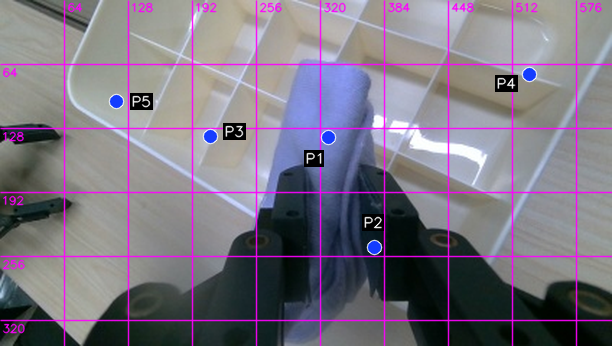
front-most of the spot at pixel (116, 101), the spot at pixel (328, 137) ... the spot at pixel (328, 137)
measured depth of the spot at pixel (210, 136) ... 10.8 inches
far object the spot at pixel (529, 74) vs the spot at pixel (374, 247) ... the spot at pixel (529, 74)
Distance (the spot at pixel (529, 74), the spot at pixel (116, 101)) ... 12.0 inches
